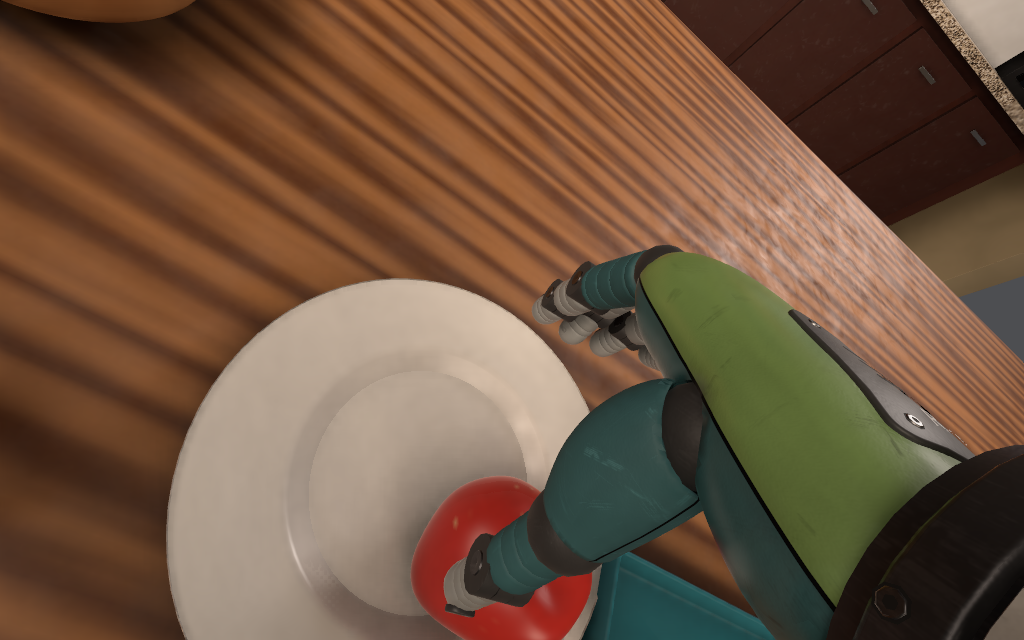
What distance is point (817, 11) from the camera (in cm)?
231.7

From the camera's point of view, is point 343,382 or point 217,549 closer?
point 217,549

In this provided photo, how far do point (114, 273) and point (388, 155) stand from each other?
0.213 m

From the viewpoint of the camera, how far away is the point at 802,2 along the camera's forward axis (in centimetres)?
230.6

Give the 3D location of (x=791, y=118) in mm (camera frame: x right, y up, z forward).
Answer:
(1625, 1171, 2756)

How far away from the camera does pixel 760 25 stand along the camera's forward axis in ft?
7.961

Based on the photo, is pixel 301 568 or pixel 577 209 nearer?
pixel 301 568

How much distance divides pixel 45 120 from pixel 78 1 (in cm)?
7.0

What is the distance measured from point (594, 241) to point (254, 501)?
1.263 feet

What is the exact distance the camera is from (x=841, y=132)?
2717 millimetres

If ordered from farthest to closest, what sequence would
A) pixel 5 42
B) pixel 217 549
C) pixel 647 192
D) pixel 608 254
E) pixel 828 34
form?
1. pixel 828 34
2. pixel 647 192
3. pixel 608 254
4. pixel 5 42
5. pixel 217 549

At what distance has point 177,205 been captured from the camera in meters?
0.297

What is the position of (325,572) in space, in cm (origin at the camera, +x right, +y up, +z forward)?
(-10.2, -13.8, 25.8)

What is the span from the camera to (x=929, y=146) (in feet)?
8.680

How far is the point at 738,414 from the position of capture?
3.21 inches

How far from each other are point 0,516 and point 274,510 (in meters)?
0.109

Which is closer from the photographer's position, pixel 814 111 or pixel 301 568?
pixel 301 568

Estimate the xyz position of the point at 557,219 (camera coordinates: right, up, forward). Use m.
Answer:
(0.047, 0.103, 0.487)

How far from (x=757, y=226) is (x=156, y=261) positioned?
752 mm

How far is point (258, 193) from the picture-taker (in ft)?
1.077

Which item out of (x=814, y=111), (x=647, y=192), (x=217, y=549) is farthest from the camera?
(x=814, y=111)

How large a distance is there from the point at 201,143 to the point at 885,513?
393mm

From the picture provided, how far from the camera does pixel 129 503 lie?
233 mm
